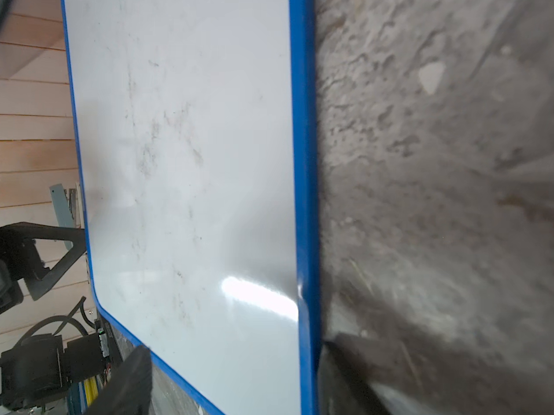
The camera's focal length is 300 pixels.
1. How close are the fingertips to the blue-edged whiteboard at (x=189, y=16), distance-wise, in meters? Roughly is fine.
Something like 0.12 m.
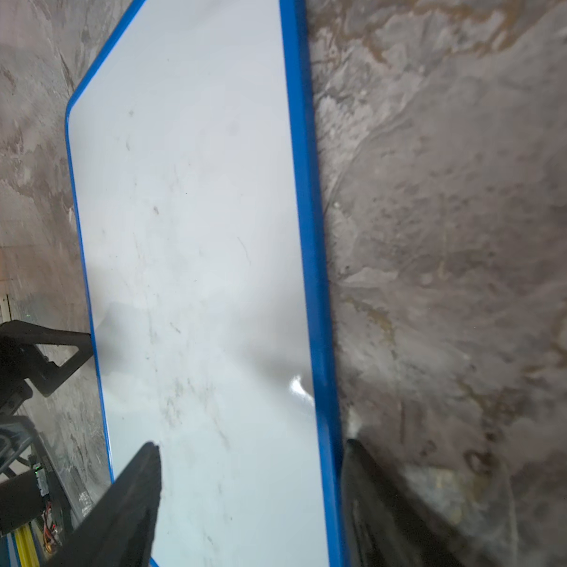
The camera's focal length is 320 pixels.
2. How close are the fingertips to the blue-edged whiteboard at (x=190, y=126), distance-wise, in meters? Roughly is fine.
Something like 0.12 m.
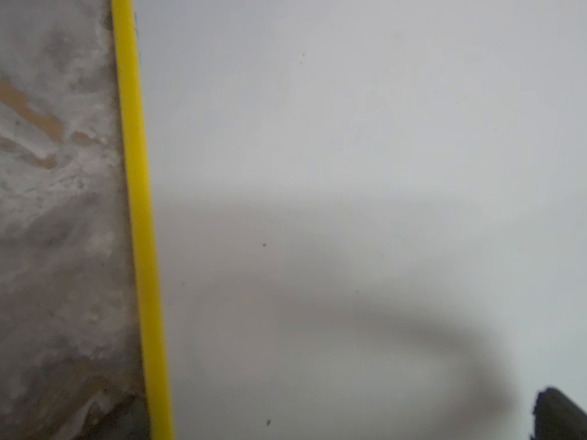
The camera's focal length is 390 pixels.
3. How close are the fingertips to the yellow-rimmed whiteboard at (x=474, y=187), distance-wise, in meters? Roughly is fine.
Something like 0.06 m.
